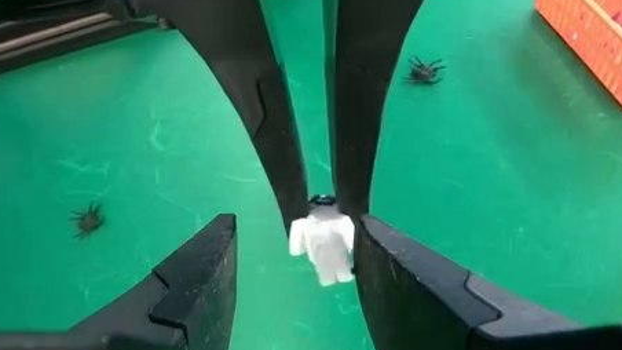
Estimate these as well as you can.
the surface at (164, 207) depth - 353 millimeters
dist the surface at (10, 33) to the surface at (582, 84) - 554 millimeters
the surface at (582, 84) depth (from camera) - 360 millimeters
distance from camera to the surface at (376, 272) - 92 millimeters
the surface at (10, 33) distance from lens - 460 millimeters
the surface at (91, 36) camera range - 453 millimeters
farther from viewpoint the surface at (121, 155) vs the surface at (178, 266) - the surface at (121, 155)
